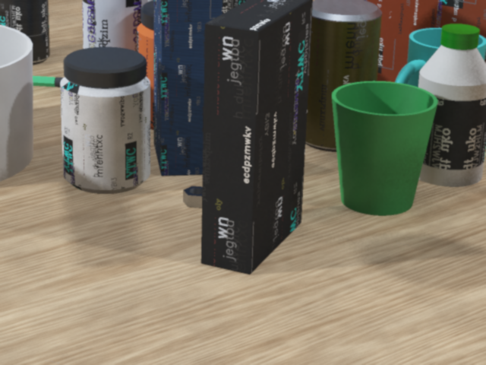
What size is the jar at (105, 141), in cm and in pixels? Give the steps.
Real size: about 11.6 cm
Opposite edges: (105, 47), (105, 193)
Size in the image = 193 - 47 = 146 px
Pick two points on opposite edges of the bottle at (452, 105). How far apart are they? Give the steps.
Real size: about 13.2 cm
Opposite edges: (452, 23), (452, 186)
Size in the image = 186 - 23 = 163 px
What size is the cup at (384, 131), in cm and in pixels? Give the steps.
Real size: about 10.9 cm
Opposite edges: (384, 81), (384, 215)
Size in the image = 215 - 81 = 134 px
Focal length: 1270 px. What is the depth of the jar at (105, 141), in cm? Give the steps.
Depth = focal length * real size / size in the image = 1270 * 11.6 / 146 = 100.9 cm
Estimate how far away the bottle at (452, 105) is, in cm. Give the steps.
Depth = focal length * real size / size in the image = 1270 * 13.2 / 163 = 102.8 cm
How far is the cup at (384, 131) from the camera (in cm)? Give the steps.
Depth = focal length * real size / size in the image = 1270 * 10.9 / 134 = 103.3 cm
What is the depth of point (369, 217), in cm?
97.8
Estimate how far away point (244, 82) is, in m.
0.83
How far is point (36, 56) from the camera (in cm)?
130.1
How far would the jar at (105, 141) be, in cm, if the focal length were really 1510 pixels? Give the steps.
Depth = focal length * real size / size in the image = 1510 * 11.6 / 146 = 120.0 cm
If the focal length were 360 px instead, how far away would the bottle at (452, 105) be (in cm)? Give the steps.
Depth = focal length * real size / size in the image = 360 * 13.2 / 163 = 29.2 cm
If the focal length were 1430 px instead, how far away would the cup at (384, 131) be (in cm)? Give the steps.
Depth = focal length * real size / size in the image = 1430 * 10.9 / 134 = 116.3 cm
